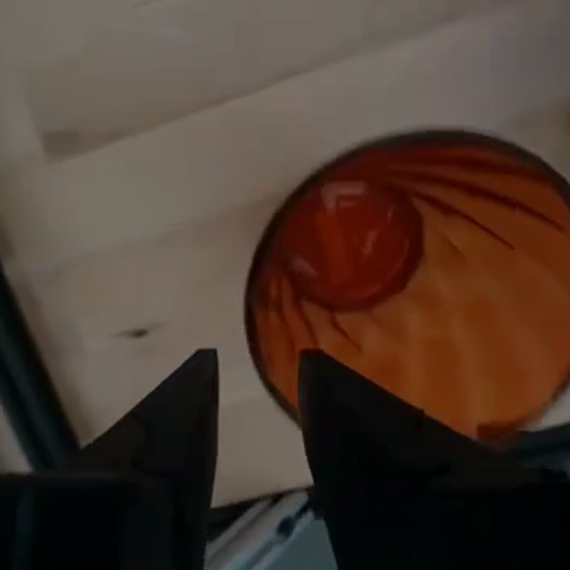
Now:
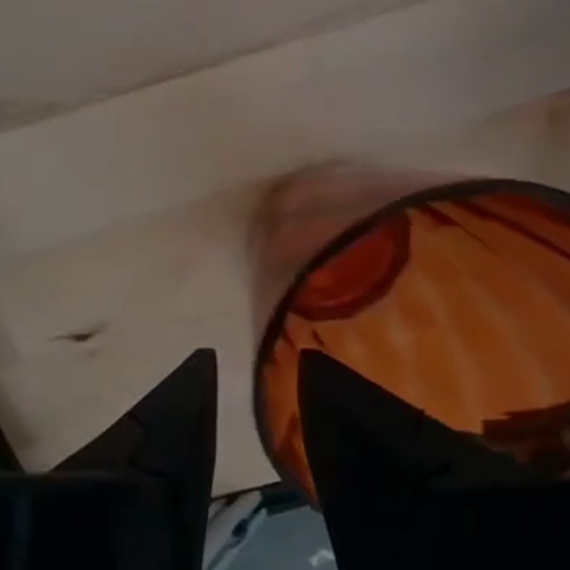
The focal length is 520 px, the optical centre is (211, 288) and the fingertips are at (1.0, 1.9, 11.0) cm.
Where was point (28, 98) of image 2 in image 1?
[98, 125]
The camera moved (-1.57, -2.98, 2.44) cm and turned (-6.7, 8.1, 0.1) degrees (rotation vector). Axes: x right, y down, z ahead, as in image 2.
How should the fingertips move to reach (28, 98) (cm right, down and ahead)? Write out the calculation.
Match in image 1: (98, 125)
Lens distortion: small
With the camera's turn undone = (98, 125) rotated by (6.7, -8.1, -0.1) degrees = (10, 47)
Parallax in y = 47 - 98 = -51 px
Pixels from centre = 47 - 288 = -241 px
Depth = (focal length * move down - pixels from centre * move ahead) / parallax = (520 * (-2.98) - (-241) * 2.44) / (-51) = (-1549.6 - (-588.04)) / (-51) = -961.56 / (-51) = 18.9 cm
Right of the camera = (x - centre x) * depth / focal length = (28 - 211) * 18.9 / 520 = -6.7 cm
Down from the camera = (y - centre y) * depth / focal length = (98 - 288) * 18.9 / 520 = -6.9 cm
From the fingertips = (right, down, depth) - fingertips = (-6.7, -6.9, 18.9) - (1.0, 1.9, 11.0) = (-7.7, -8.8, 7.9) cm
Would the fingertips close on that exact spot? no
